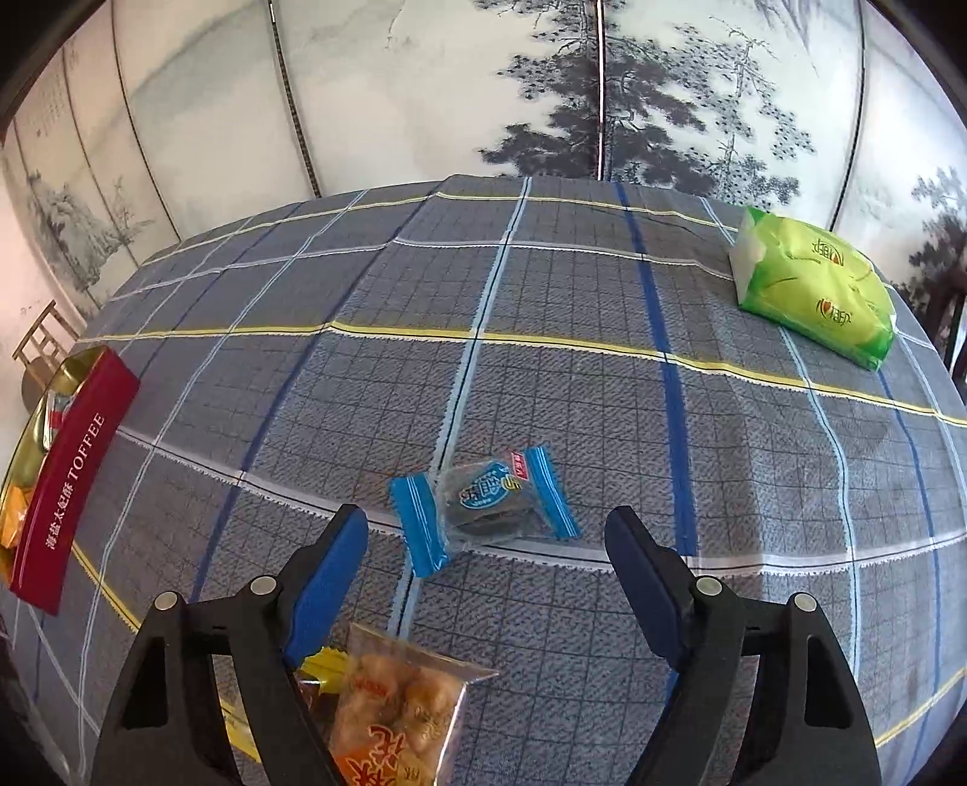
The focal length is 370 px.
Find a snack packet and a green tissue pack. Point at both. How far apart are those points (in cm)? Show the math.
Snack packet: pixel (495, 500), depth ≈ 12.4 cm
Green tissue pack: pixel (784, 290), depth ≈ 17.2 cm
Offset in the image plane ≈ 21.7 cm
Depth offset = 17.2 - 12.4 = 4.8 cm
Distance = √(offset in the image plane² + depth offset²) = √(21.7² + 4.8²) = 22.2 cm
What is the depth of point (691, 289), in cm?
22.1
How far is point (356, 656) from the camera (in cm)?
10.0
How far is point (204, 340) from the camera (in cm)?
24.5
